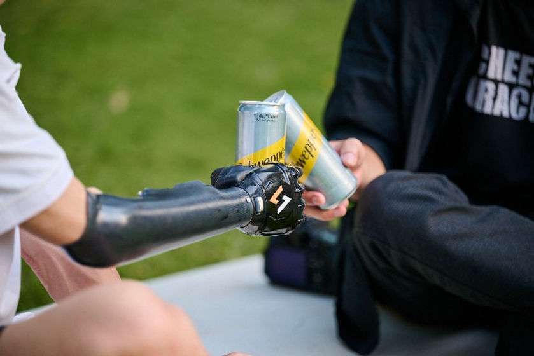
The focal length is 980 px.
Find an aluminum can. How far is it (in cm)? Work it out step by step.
Location: (314, 155)
Edges: (275, 93), (342, 201)
Apparent size = sqrt((342 - 275)**2 + (201 - 93)**2) = 127 px
True size ~ 14.3 cm
Depth = focal length * true size / apparent size = 980 * 14.3 / 127 = 110.3 cm
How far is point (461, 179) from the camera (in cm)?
123.7
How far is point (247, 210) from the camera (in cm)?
97.0
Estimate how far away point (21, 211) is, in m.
0.839
